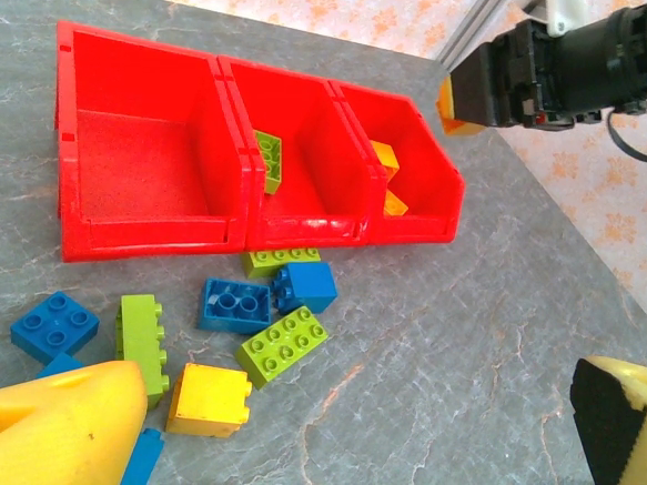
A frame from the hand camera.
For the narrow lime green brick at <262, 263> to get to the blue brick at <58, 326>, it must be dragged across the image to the left.
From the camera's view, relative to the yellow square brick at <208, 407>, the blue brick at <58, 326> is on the left.
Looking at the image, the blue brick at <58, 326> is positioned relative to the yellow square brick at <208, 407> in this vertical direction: up.
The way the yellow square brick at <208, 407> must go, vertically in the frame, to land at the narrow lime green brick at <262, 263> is up.
